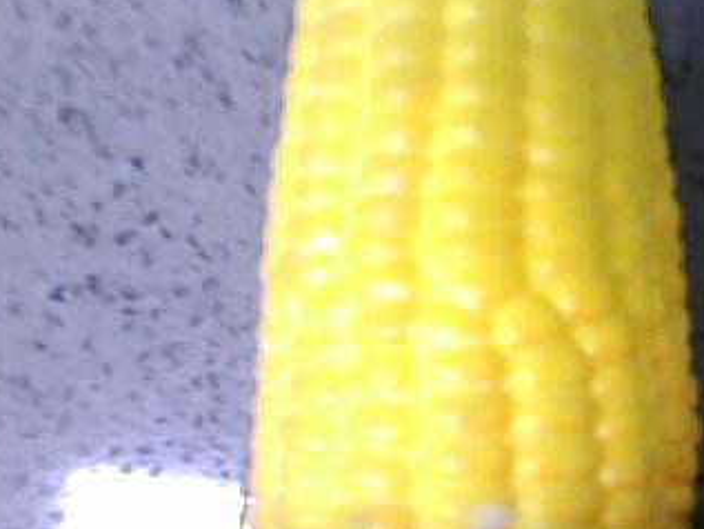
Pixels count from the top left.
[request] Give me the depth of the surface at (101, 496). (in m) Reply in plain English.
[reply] From where the picture was taken, the surface at (101, 496) is about 0.17 m away.
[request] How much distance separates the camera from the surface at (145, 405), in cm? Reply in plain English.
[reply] The distance from the camera to the surface at (145, 405) is 16 cm.
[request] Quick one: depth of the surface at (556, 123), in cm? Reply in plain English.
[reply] The z-distance from the camera to the surface at (556, 123) is 10 cm.
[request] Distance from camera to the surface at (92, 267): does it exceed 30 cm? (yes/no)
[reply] no
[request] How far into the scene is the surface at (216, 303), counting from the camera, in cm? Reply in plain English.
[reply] Along the camera's viewing axis, the surface at (216, 303) is 16 cm out.
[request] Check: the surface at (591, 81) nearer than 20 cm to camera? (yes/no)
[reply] yes
